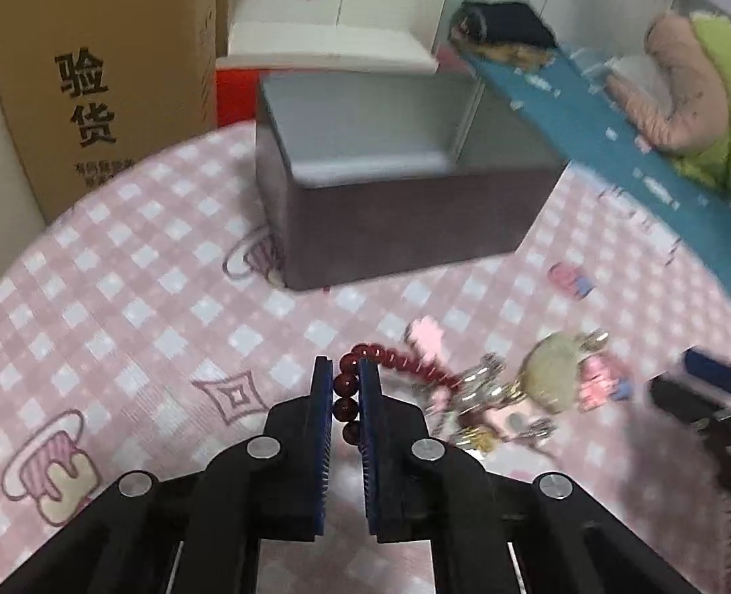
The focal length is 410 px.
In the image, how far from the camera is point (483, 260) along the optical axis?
231 millimetres

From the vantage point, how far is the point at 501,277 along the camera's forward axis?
0.741 feet

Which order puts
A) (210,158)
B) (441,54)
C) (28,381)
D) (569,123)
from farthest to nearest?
(441,54) → (569,123) → (210,158) → (28,381)

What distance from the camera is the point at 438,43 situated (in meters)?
1.331

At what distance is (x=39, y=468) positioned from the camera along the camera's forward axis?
0.398ft

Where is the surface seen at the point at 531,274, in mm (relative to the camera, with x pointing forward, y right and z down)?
(232, 98, -12)

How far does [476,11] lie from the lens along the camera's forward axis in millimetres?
1073

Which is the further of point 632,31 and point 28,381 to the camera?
point 632,31

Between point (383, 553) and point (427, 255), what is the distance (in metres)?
0.140

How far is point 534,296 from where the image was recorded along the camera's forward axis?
0.729 feet

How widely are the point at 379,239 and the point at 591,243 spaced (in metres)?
0.172

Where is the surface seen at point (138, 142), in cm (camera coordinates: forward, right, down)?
(71.7, -46.6, -31.1)

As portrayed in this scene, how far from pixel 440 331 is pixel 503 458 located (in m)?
0.068

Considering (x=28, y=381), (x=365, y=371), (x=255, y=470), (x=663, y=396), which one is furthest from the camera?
(x=663, y=396)

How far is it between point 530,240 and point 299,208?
0.163 m

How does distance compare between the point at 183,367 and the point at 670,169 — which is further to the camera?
the point at 670,169

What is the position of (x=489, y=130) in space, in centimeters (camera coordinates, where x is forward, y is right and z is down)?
(23.8, 7.9, -10.3)

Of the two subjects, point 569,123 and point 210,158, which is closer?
point 210,158

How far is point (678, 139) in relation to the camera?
0.986 meters

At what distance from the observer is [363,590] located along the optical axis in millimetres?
127

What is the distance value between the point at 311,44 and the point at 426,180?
1.184 metres

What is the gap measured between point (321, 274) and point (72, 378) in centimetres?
12.7

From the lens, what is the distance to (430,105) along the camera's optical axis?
0.785 feet
